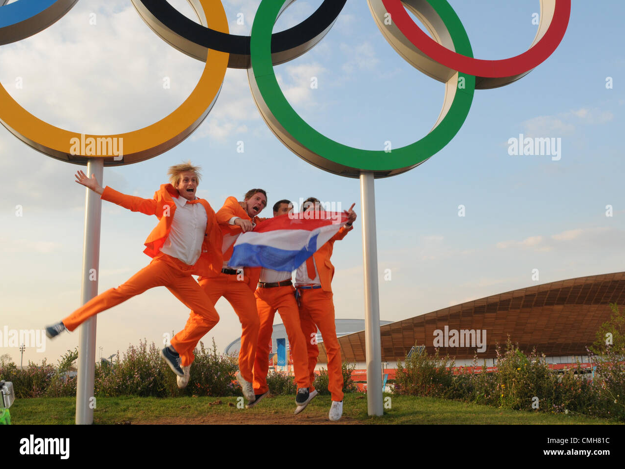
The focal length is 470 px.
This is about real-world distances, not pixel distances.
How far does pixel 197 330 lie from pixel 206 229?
119cm

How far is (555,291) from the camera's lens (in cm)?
2226

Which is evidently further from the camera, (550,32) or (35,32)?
(550,32)

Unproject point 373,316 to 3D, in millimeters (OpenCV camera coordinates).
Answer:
(829, 1111, 6406)

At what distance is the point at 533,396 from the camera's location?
706cm

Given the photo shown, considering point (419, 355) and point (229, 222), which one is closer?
point (229, 222)

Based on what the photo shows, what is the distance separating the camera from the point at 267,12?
6.73 m

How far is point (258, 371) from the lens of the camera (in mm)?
6050

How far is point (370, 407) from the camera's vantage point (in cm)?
623

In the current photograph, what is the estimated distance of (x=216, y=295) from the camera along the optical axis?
5.64 meters

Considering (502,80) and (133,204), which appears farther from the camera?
(502,80)

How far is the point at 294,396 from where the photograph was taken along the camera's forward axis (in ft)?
26.0

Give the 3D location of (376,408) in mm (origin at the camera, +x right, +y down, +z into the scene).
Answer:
(851, 2302, 6226)

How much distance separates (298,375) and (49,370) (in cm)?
564

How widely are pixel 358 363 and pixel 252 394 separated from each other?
1933 cm

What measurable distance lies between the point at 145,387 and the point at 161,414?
1.87 m

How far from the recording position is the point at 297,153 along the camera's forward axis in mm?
6681

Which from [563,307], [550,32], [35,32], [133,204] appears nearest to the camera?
[133,204]

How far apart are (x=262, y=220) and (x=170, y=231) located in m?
1.26

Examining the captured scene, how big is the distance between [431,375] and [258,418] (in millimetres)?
3945

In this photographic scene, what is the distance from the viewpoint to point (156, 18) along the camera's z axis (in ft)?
21.3

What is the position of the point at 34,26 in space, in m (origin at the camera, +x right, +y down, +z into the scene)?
(-3.77, -2.81, 6.40)
